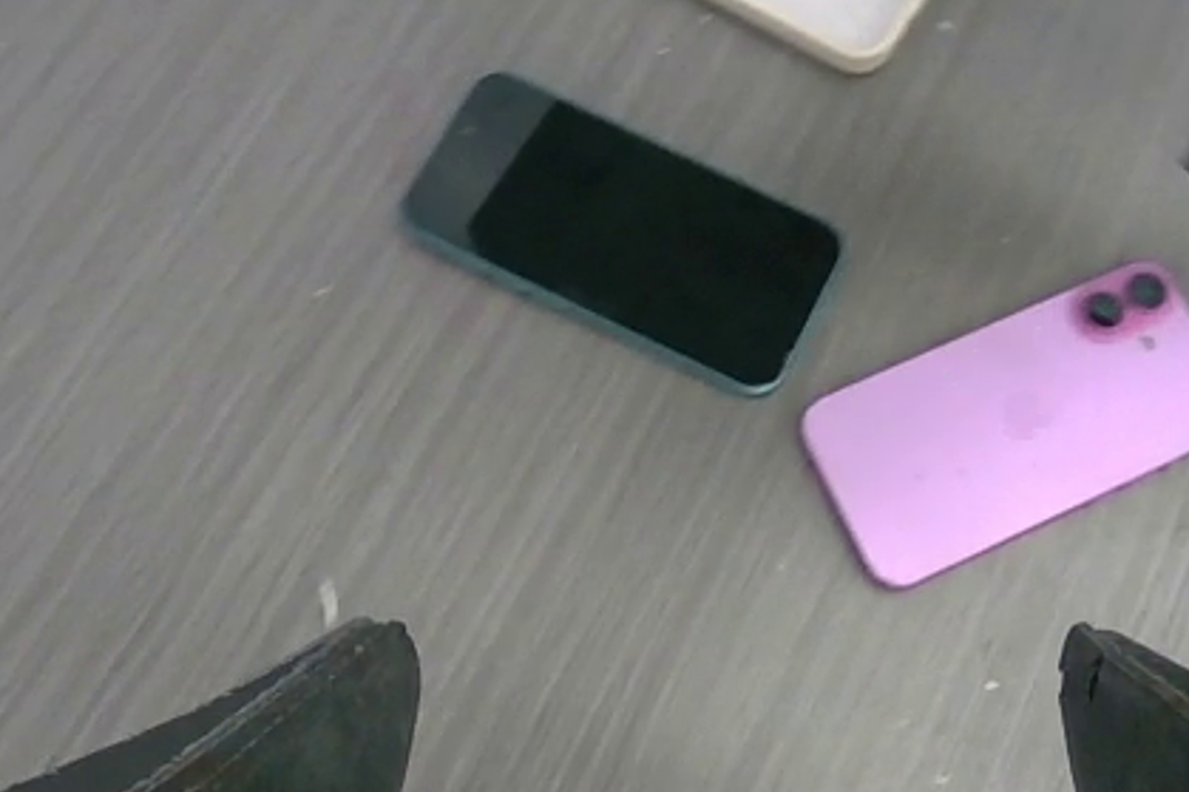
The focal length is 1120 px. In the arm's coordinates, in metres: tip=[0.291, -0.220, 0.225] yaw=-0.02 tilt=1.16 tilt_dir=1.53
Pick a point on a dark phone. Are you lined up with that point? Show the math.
Dark phone: at (568, 208)
Where the gripper would land, going straight down: (722, 756)
Offset right in the picture ≈ -0.054 m
Offset up in the picture ≈ 0.185 m
Picture right, in the arm's axes = (cos(yaw), sin(yaw)) = (cos(-0.02), sin(-0.02)) = (1.000, -0.020)
Picture up, in the arm's axes = (-sin(yaw), cos(yaw)) = (0.020, 1.000)
Move = offset right × picture right + offset up × picture up = -0.054 × (1.000, -0.020) + 0.185 × (0.020, 1.000) = (-0.050, 0.186) m
New position = tip + move = (0.291, -0.220) + (-0.050, 0.186) = (0.241, -0.034) m
Distance to move = √((-0.050)² + 0.186²) = 0.193 m
Lined up (within 0.02 m)? 0.193 ≥ 0.02, so no
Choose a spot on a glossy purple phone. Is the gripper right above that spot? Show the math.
Glossy purple phone: at (1022, 421)
Where the gripper would land, going straight down: (722, 756)
Offset right in the picture ≈ 0.102 m
Offset up in the picture ≈ 0.111 m
Picture right, in the arm's axes = (cos(yaw), sin(yaw)) = (cos(-0.02), sin(-0.02)) = (1.000, -0.020)
Picture up, in the arm's axes = (-sin(yaw), cos(yaw)) = (0.020, 1.000)
Move = offset right × picture right + offset up × picture up = 0.102 × (1.000, -0.020) + 0.111 × (0.020, 1.000) = (0.104, 0.109) m
New position = tip + move = (0.291, -0.220) + (0.104, 0.109) = (0.395, -0.111) m
Distance to move = √(0.104² + 0.109²) = 0.151 m
Lined up (within 0.02 m)? 0.151 ≥ 0.02, so no
